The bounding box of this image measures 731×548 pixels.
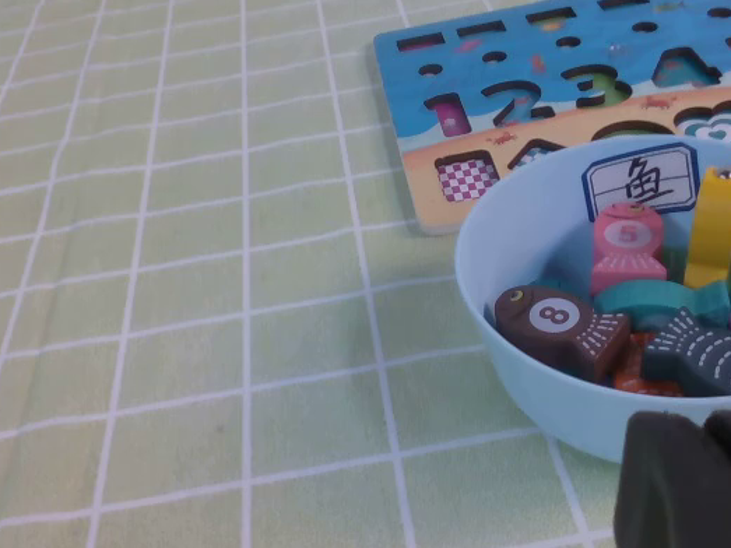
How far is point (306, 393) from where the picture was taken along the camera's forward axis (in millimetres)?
297

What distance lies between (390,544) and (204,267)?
6.23 inches

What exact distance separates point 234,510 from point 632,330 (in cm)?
13.6

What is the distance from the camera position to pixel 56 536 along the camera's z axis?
0.879ft

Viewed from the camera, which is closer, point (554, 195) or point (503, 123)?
point (554, 195)

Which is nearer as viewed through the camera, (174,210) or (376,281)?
(376,281)

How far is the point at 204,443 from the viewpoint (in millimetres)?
287

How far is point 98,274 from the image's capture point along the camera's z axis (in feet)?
1.205

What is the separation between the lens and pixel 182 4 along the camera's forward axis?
0.579 m

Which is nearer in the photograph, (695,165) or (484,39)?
(695,165)

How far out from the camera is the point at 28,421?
30.8 cm

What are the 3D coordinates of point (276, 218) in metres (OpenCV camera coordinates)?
(-0.040, -0.025, 0.378)

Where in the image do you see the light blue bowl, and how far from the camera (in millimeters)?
(510,355), 242 millimeters

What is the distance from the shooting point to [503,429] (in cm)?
27.1

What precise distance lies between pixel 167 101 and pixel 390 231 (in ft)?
0.615

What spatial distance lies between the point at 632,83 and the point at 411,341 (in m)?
0.186

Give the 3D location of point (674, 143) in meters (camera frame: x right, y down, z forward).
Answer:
(0.105, -0.044, 0.291)

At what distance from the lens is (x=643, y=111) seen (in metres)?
0.385
